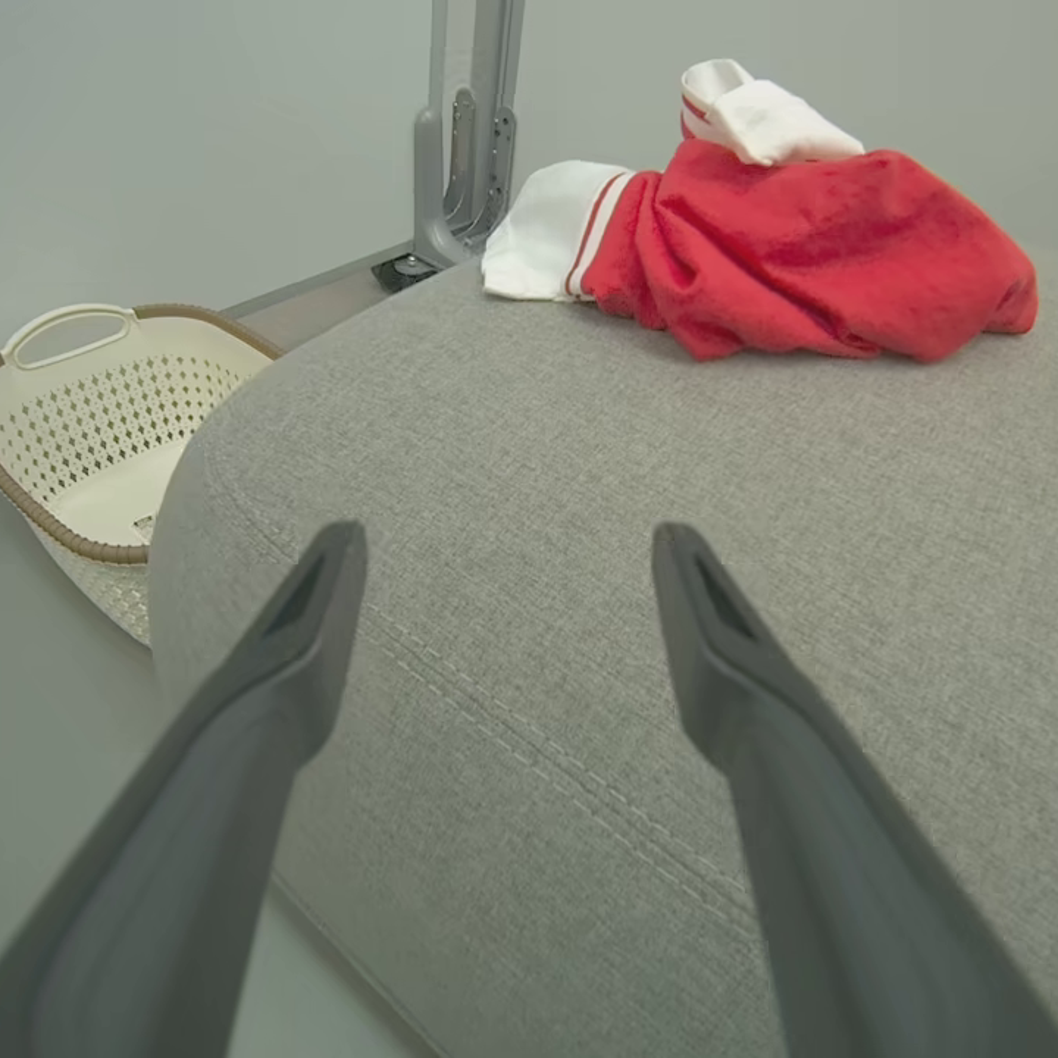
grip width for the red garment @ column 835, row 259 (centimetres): 7
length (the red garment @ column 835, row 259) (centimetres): 17
